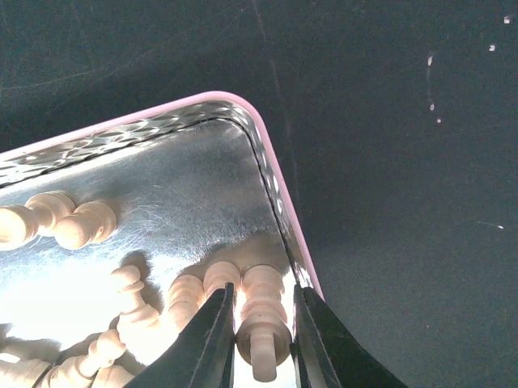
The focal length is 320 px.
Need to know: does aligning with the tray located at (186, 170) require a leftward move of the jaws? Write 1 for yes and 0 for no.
1

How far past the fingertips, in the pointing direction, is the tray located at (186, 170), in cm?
Ignoring sideways offset, the tray located at (186, 170) is ahead of the fingertips along the approach axis by 5.0cm.

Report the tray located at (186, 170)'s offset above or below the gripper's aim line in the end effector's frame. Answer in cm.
In the gripper's frame, the vertical correction needed to align with the tray located at (186, 170) is 2.4cm up.

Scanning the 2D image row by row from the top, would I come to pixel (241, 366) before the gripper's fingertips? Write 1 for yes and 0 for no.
0.

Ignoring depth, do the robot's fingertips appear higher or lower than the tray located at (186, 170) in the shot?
The robot's fingertips are lower in the shot.

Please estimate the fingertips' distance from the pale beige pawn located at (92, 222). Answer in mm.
From the end effector fingertips to the pale beige pawn located at (92, 222) it is 66mm.

